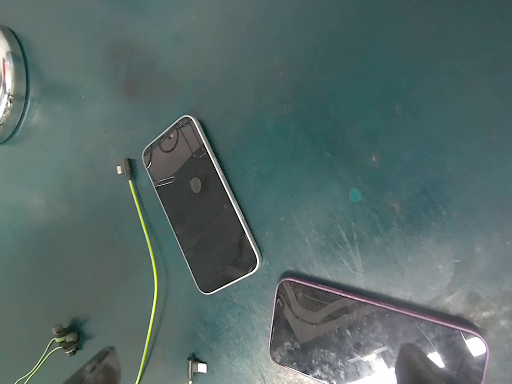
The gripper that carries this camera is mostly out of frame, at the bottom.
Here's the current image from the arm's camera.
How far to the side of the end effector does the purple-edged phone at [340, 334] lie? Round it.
Around 7 centimetres to the right.

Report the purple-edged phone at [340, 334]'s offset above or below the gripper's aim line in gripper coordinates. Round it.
Go 10 centimetres down.

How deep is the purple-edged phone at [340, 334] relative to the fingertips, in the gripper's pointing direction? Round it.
Approx. 10 centimetres.

